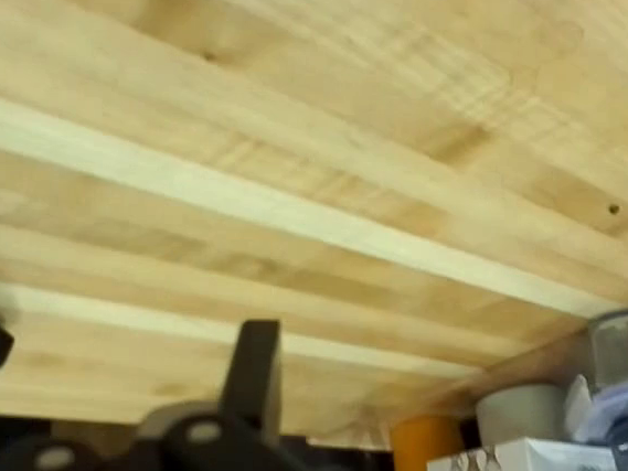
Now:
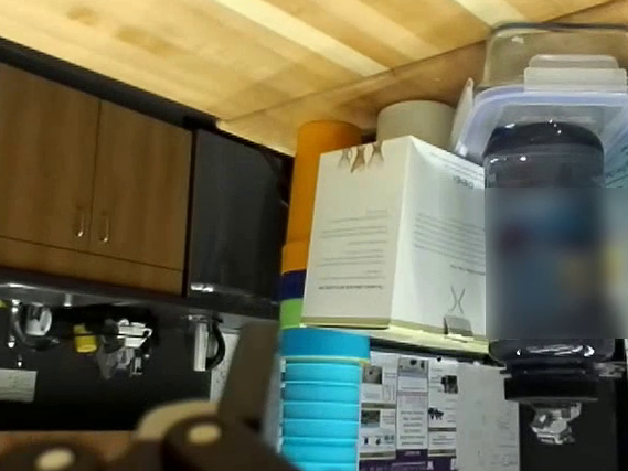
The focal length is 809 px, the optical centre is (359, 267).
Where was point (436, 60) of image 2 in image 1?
[533, 353]
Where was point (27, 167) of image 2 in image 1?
hidden
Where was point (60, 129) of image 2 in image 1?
hidden
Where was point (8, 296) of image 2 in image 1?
out of view
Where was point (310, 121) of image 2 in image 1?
[403, 422]
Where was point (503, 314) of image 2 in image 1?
out of view
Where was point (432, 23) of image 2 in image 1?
[528, 328]
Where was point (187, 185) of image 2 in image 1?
hidden
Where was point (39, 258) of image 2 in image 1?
out of view
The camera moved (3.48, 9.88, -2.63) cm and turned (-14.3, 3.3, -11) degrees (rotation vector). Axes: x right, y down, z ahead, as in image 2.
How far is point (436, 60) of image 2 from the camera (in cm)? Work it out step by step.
In image 1: (533, 353)
Lens distortion: small
Corrected for the turn = (533, 353) rotated by (14.3, -3.3, 11) degrees = (485, 178)
Shift in y = 178 - 60 = 118 px
Pixels from centre = 178 - 267 = -89 px
Depth = (focal length * move down - pixels from centre * move ahead) / shift = (809 * 9.88 - (-89) * (-2.63)) / 118 = (7992.92 - 234.07) / 118 = 7758.85 / 118 = 65.8 cm
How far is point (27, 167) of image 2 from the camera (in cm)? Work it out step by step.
In image 1: hidden, so can't triangulate
Estimated depth: about 253.8 cm
